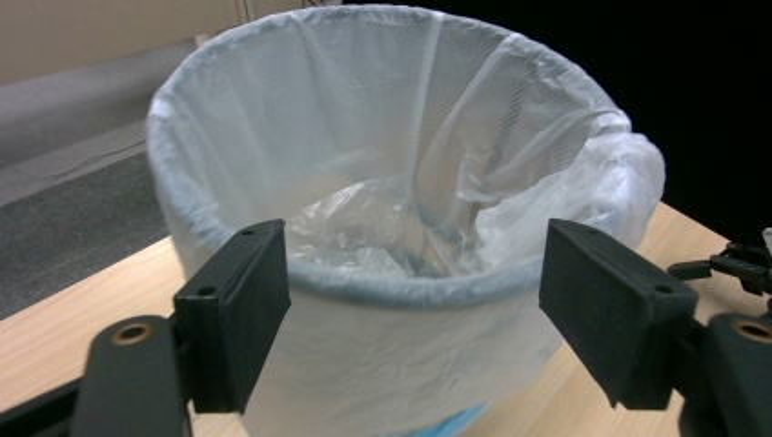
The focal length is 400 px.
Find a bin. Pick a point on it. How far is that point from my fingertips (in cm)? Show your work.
Where the fingertips would meet: at (419, 244), depth ≈ 11.4 cm
Bin: at (381, 122), depth ≈ 32.9 cm
Ahead = object depth − fingertip depth = 32.9 − 11.4 = 21.5 cm
Right of the fingertips ≈ -1.4 cm
Down from the fingertips ≈ -8.7 cm
Straight-line distance = √(ahead² + right² + down²) = √(21.5² + (-1.4)² + (-8.7)²) = 23.2 cm
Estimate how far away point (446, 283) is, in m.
0.131
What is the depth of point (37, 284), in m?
1.126
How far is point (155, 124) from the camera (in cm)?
17.3
